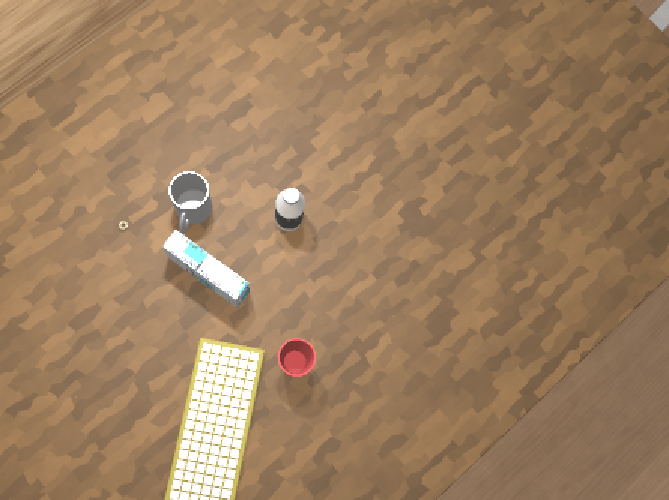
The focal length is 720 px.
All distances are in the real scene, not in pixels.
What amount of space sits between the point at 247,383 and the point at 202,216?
0.348m

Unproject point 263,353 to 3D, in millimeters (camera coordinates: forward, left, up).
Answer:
(1419, 140, -206)

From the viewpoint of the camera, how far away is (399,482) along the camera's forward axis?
4.572 feet

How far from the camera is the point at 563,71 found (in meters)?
1.655

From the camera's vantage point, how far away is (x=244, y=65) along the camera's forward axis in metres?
1.585

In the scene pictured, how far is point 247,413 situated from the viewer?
1.385 meters

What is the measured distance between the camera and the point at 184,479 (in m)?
1.340

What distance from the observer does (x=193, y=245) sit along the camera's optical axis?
1.379 m

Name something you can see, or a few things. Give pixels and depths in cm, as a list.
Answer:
- bottle (289,209): 138.7 cm
- box (206,269): 136.9 cm
- mug (190,195): 149.5 cm
- keyboard (208,458): 135.7 cm

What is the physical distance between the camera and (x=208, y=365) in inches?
55.17

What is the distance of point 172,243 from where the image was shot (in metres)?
1.375

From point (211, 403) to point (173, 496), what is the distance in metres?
0.186

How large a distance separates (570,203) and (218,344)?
2.649 ft

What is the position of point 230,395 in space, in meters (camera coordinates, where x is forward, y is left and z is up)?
(1.390, 0.202, -0.285)
